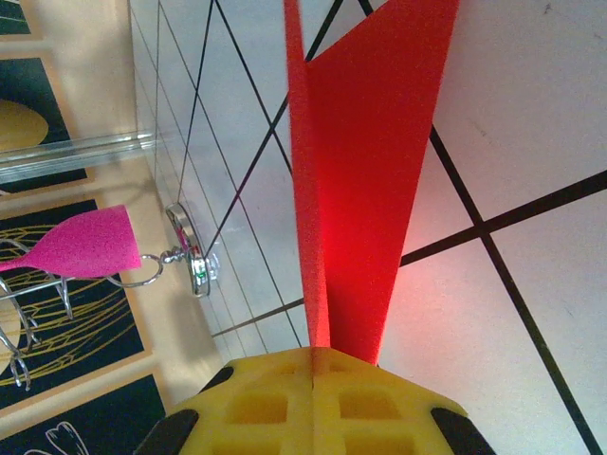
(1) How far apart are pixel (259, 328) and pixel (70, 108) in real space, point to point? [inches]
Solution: 20.6
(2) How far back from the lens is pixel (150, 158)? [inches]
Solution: 26.6
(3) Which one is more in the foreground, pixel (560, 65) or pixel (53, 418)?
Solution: pixel (560, 65)
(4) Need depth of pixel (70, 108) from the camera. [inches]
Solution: 24.5
